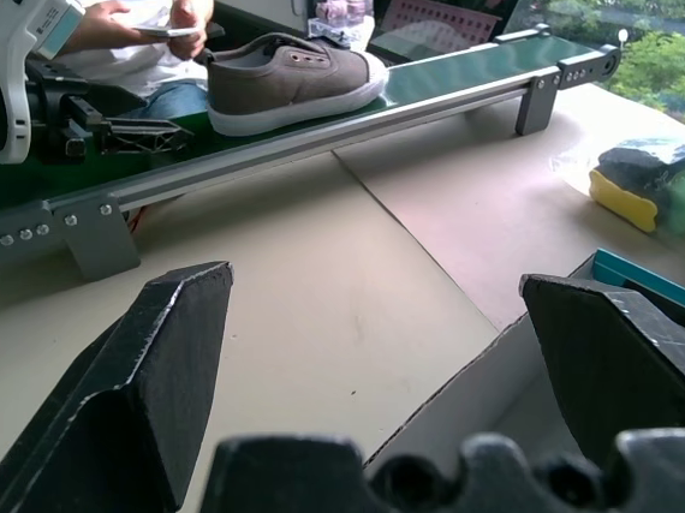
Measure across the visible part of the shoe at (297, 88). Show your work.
Real size ≈ 7.1 cm
Edge pixels: (284, 35), (305, 120)
Size in the image = √((305 - 284)² + (120 - 35)²) = 88 px
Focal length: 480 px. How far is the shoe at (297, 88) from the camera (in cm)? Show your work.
Distance = focal length · real size / size in the image = 480 · 7.1 / 88 = 38.7 cm
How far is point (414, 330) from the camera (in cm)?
32.8
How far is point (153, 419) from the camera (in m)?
0.060
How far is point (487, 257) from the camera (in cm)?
38.7
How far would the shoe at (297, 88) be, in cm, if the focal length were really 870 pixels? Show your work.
Distance = focal length · real size / size in the image = 870 · 7.1 / 88 = 70.2 cm
